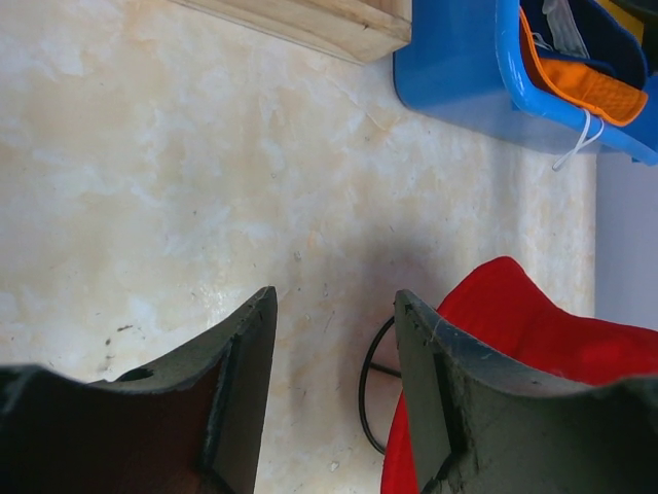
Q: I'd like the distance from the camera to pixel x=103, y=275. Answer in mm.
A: Maybe 220 mm.
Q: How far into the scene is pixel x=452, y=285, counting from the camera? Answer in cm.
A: I'd say 42.7 cm.
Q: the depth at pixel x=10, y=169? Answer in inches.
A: 7.7 in, roughly.
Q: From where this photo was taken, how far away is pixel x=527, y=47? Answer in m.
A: Depth: 0.303 m.
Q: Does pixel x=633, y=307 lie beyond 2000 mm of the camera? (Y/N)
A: N
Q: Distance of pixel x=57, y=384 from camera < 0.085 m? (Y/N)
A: Y
